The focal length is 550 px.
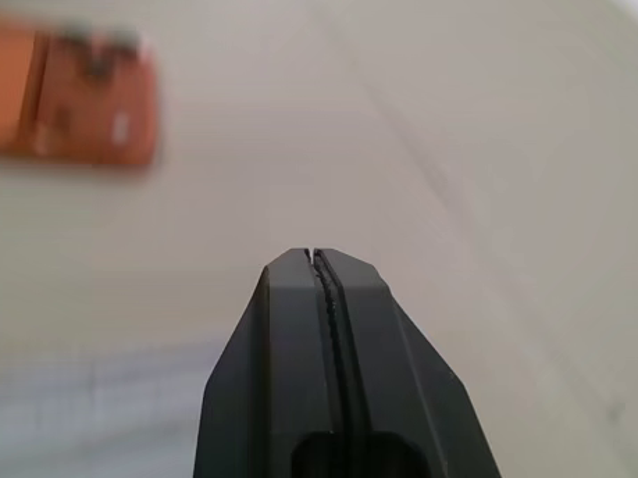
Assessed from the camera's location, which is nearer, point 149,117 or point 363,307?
point 363,307

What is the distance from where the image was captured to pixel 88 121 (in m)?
0.184

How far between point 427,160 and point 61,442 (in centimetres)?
19.2

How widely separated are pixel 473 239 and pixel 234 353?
0.590 ft

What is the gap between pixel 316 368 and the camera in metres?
0.065

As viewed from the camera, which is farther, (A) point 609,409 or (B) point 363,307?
(A) point 609,409

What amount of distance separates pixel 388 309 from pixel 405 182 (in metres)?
0.173

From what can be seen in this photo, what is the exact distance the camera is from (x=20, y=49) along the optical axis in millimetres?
196

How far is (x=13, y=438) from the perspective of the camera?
0.123 meters

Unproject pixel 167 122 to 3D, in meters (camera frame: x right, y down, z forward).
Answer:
(-0.060, -0.046, 0.212)

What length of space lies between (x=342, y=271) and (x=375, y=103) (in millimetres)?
206

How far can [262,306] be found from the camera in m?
0.075

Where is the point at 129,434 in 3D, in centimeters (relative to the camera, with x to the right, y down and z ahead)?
(-4.7, 4.9, 13.3)

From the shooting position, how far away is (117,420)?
13.4 centimetres

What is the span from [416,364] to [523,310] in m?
0.161

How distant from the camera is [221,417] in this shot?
2.47 inches

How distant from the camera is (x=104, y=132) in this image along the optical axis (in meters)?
0.183

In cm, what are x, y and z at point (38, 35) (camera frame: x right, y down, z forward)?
(-11.0, -8.0, 20.2)

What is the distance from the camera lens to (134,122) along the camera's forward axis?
19.1 centimetres

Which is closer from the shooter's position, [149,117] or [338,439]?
[338,439]

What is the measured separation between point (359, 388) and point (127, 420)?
93mm
